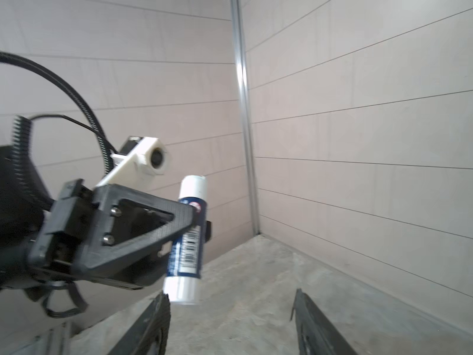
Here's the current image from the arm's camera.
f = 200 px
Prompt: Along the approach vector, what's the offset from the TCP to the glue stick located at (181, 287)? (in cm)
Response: 2.9 cm.

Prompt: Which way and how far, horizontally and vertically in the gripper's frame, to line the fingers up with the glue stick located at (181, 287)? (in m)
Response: 0.031 m left, 0.024 m down.

